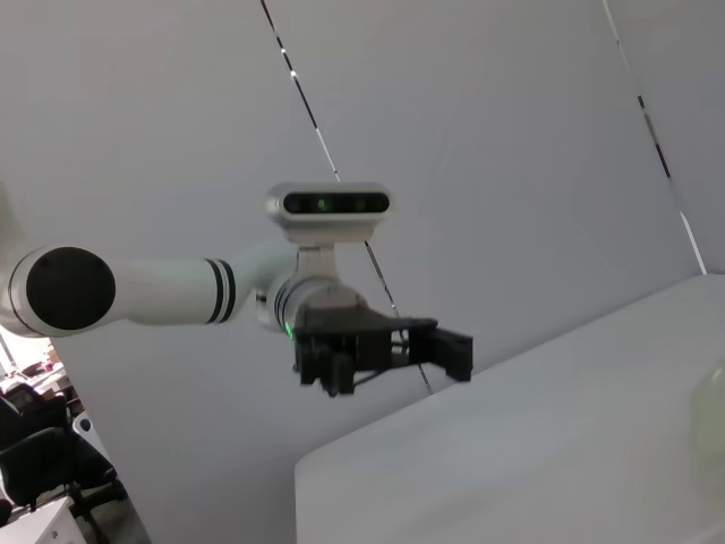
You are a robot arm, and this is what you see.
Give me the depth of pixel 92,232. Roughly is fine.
roughly 865 mm

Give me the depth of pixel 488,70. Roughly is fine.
roughly 902 mm

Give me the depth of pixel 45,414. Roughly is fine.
roughly 3209 mm

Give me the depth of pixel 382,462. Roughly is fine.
roughly 770 mm

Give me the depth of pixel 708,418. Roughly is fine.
roughly 478 mm

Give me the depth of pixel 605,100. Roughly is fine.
roughly 923 mm

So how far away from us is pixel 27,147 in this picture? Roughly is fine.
roughly 846 mm

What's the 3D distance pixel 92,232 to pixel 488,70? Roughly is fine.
roughly 548 mm

